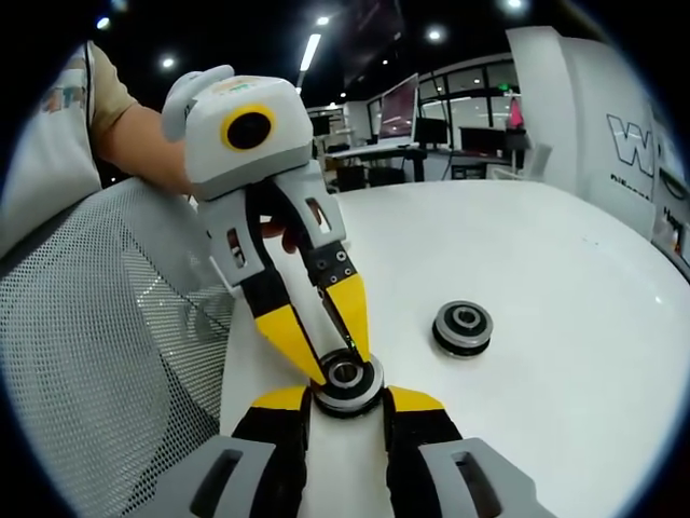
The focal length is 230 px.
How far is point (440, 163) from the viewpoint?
1.586 meters

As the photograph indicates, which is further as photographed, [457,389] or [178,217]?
[178,217]

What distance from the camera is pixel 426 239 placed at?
0.287 m

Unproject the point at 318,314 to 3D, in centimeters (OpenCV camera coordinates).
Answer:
(-2.4, 3.4, 19.0)

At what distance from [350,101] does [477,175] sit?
10.823 feet

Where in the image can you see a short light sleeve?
(111, 95)

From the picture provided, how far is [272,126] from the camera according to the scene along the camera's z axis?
9.4 centimetres

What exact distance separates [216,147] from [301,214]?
6.2 centimetres

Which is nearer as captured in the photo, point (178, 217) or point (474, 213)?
point (178, 217)

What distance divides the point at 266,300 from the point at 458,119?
3.768 meters

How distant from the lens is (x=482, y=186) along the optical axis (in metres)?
0.556

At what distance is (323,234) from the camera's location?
0.125 metres

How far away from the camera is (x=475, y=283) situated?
0.647ft

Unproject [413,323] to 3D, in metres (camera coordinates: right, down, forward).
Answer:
(0.051, 0.038, 0.168)

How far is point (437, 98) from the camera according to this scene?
8.659 ft

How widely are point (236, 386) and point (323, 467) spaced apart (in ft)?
0.271

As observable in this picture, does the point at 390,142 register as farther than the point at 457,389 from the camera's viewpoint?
Yes

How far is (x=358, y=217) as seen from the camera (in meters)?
0.381
